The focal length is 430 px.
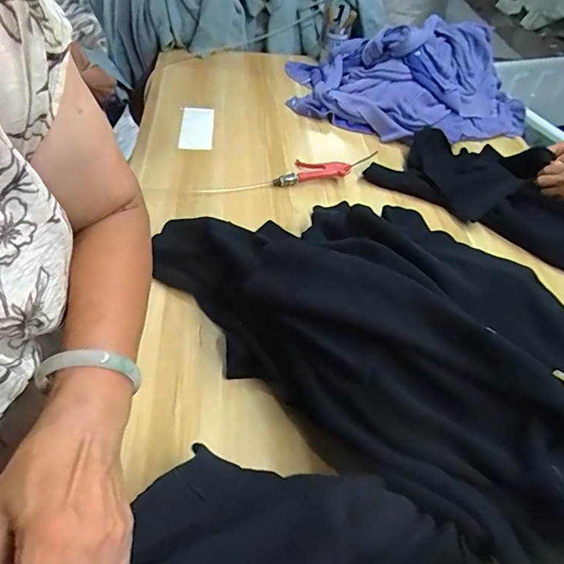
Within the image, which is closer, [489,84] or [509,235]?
[509,235]

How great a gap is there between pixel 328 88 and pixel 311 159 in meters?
0.32

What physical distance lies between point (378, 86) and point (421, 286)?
75.7 centimetres

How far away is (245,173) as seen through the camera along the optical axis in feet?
3.01

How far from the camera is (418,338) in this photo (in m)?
0.47

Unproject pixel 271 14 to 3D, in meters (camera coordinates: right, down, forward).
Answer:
(-0.032, -0.781, 1.247)

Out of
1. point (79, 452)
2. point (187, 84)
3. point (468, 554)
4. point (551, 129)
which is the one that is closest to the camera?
point (79, 452)

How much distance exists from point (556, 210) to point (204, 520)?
2.902ft

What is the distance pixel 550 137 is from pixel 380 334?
111.3 centimetres

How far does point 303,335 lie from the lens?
0.52m

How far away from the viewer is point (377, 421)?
18.29 inches

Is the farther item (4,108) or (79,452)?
(79,452)

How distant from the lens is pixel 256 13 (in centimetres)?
128.6

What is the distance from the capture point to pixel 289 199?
864 millimetres

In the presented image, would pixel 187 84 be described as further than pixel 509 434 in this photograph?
Yes

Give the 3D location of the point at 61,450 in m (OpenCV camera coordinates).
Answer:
(-0.132, 0.101, 0.256)

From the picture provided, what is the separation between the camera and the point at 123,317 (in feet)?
1.09

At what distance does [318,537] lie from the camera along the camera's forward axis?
0.31m

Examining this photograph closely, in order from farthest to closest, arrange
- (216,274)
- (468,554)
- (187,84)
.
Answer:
(187,84) > (216,274) > (468,554)

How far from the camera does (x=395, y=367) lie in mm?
471

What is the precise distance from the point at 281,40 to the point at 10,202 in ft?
4.34

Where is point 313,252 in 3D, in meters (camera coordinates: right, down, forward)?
(0.042, -0.040, 0.573)

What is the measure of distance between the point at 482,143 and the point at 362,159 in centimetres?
30.5
